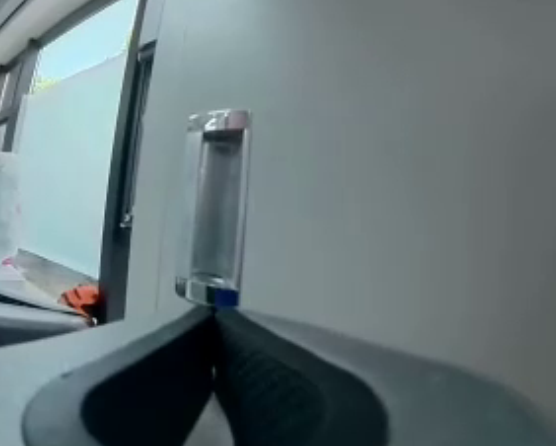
Report the depth value at the grey locker door @ (432, 145). A rough figure will do.
=> 0.12 metres
Compute the depth of the upright chrome handle @ (215, 210) in camera coordinates. A rough figure will do.
=> 0.16 metres
Of the surface at (302, 297) and the surface at (115, 147), which has the smaller depth?
=> The surface at (302, 297)
how far away is the surface at (109, 36) from the camera in this shot
A rough figure will do.
=> 1.41 metres
is the surface at (330, 30) more distant from the lens than the surface at (148, 54)
Return a boolean.
=> False
distance camera the surface at (10, 97)
A rough figure will do.
=> 2.01 metres
